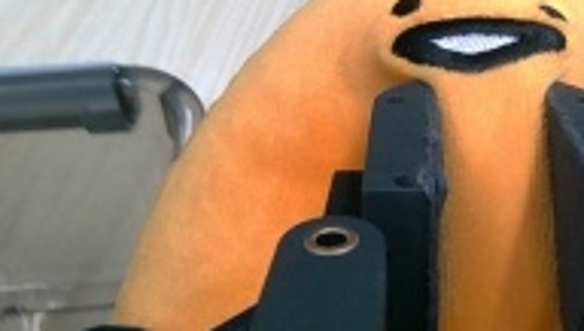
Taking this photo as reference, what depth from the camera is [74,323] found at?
35.0 centimetres

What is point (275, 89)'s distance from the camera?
0.114 metres

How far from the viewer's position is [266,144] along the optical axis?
0.107 meters

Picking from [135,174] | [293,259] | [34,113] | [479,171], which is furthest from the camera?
[135,174]

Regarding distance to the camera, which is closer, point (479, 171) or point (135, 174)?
point (479, 171)

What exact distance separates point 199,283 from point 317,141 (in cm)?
2.7

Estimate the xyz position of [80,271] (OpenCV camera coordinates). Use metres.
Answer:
(-0.101, 0.051, 0.358)

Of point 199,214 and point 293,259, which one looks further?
point 199,214

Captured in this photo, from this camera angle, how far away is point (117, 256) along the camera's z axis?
0.347 m

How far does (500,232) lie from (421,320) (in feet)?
0.066

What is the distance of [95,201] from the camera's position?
318 mm

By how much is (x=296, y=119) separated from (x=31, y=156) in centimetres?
21.8

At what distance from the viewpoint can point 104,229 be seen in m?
0.332

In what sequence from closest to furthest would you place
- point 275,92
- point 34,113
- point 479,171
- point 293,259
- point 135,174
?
1. point 293,259
2. point 479,171
3. point 275,92
4. point 34,113
5. point 135,174

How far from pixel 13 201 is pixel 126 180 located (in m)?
0.053

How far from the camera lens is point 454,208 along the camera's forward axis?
0.091m

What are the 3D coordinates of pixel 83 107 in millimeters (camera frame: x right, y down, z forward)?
(-79, -23, 276)

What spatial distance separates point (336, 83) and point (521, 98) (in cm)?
3.1

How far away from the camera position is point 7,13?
1.621ft

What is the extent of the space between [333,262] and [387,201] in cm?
1.0

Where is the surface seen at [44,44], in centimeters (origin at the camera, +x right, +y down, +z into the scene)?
(-16.1, -8.2, 47.2)

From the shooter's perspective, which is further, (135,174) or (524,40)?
(135,174)

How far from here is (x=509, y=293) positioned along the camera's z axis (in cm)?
9.1
